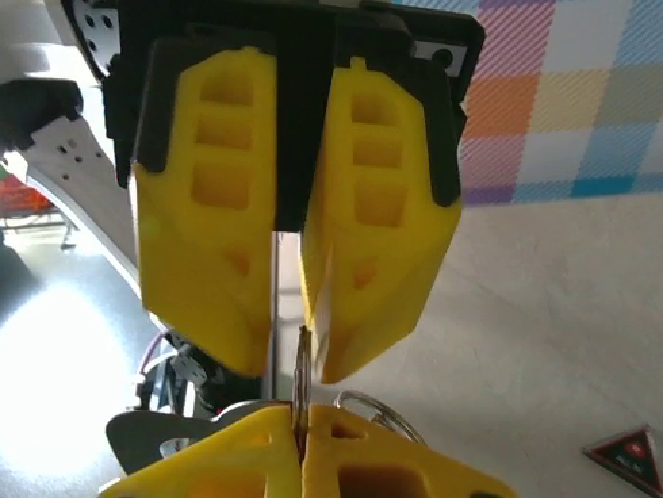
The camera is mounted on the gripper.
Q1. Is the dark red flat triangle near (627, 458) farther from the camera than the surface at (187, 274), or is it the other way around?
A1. the dark red flat triangle near (627, 458)

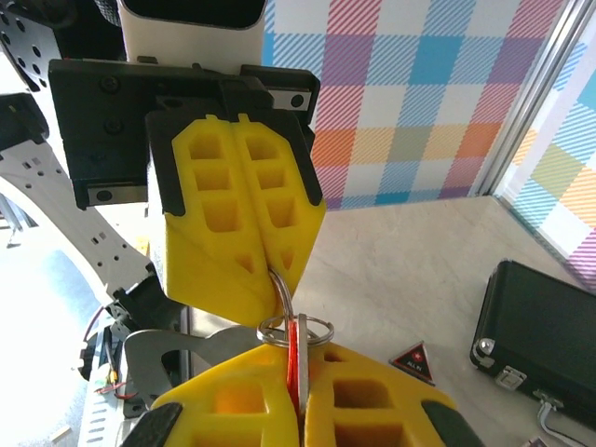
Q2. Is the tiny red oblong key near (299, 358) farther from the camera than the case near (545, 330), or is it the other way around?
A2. the case

